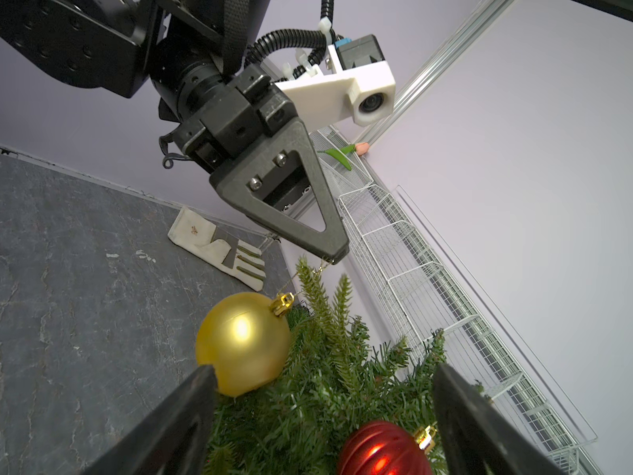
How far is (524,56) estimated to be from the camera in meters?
0.589

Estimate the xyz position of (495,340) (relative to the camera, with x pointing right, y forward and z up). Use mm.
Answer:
(331, 488, -176)

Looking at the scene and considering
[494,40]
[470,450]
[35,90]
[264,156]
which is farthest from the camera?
[494,40]

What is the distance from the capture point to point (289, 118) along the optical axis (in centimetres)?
13.5

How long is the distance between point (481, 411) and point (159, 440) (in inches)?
3.25

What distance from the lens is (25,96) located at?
0.455m

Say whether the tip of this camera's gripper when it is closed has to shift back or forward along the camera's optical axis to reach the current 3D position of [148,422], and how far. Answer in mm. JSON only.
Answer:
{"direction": "back", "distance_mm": 27}

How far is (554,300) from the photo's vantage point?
0.457m

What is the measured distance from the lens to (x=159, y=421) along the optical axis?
0.069 m

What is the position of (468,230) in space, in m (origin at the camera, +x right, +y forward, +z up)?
(0.332, 0.574, 0.014)

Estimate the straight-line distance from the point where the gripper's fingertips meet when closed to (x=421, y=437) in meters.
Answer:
0.122

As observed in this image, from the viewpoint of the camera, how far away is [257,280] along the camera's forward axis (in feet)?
2.364

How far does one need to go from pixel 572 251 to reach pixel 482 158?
244 mm

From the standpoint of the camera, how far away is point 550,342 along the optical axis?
44.9 centimetres

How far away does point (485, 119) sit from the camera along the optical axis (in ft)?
2.008

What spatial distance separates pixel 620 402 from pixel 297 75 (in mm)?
605

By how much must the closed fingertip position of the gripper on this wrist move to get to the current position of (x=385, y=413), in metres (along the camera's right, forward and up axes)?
(0.051, 0.113, -0.080)

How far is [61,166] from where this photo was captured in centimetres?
55.2

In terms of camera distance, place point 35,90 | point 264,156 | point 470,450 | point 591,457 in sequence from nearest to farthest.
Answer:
point 470,450 < point 264,156 < point 591,457 < point 35,90

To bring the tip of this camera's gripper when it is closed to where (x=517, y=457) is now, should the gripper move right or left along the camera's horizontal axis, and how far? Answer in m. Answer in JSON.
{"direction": "right", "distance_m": 0.042}

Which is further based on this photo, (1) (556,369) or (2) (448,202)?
(2) (448,202)

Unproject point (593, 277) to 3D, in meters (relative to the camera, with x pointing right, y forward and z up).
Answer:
(0.462, 0.434, -0.062)

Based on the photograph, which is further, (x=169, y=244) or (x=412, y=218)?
(x=412, y=218)

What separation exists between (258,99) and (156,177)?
0.621 metres

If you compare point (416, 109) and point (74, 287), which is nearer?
point (74, 287)

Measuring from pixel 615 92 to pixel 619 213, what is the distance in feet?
0.727

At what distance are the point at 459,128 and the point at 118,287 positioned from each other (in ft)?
2.585
